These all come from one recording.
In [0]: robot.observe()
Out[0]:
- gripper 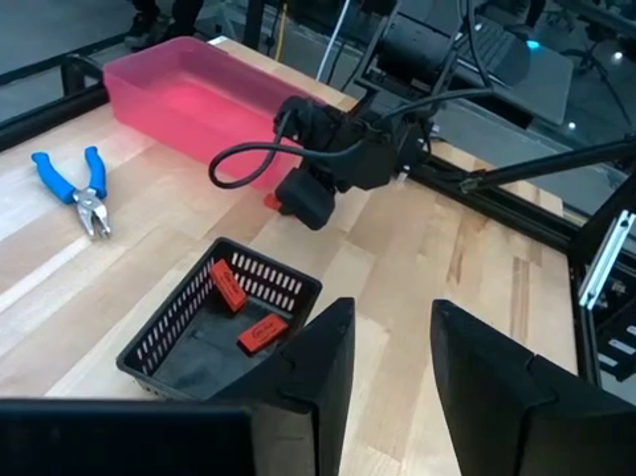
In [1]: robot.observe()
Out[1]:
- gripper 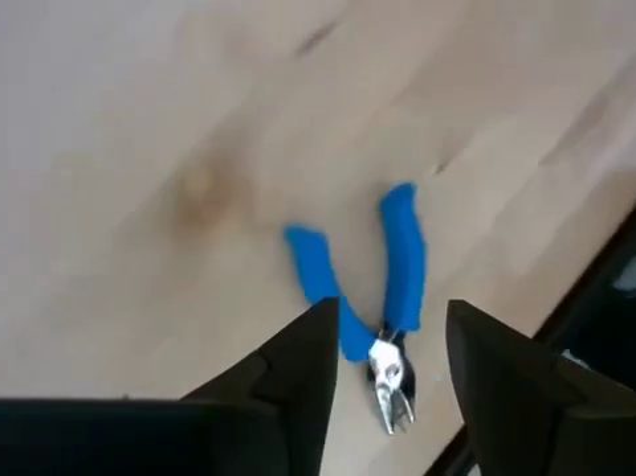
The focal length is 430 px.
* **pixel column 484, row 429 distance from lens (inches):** 3
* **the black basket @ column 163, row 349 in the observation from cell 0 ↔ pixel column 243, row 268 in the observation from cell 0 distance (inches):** 4
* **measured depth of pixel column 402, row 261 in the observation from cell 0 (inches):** 22
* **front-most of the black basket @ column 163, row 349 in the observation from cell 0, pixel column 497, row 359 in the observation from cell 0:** pixel column 497, row 359 in the observation from cell 0
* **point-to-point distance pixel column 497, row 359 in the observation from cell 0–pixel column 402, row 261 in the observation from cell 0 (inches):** 20
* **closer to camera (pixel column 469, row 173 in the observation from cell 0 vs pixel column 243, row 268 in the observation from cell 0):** pixel column 243, row 268 in the observation from cell 0
